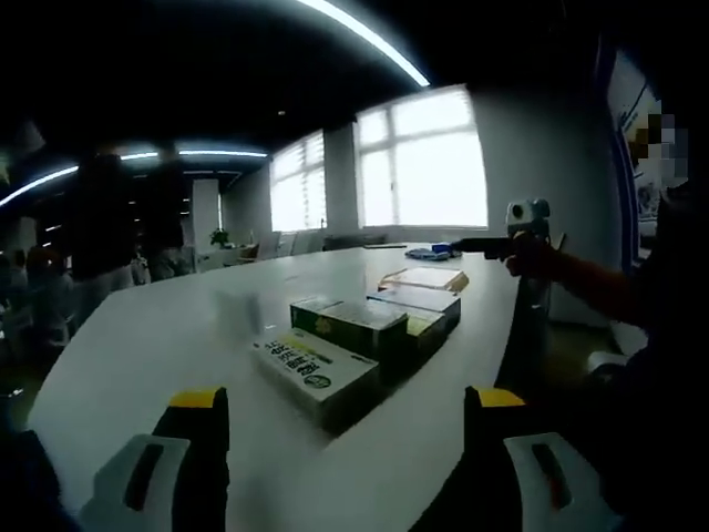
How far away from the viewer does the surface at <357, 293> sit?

~50.9 centimeters

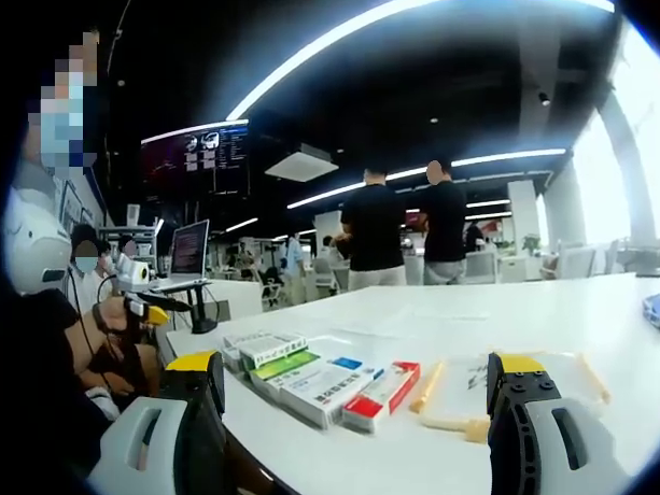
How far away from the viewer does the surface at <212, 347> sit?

~46.1 centimeters

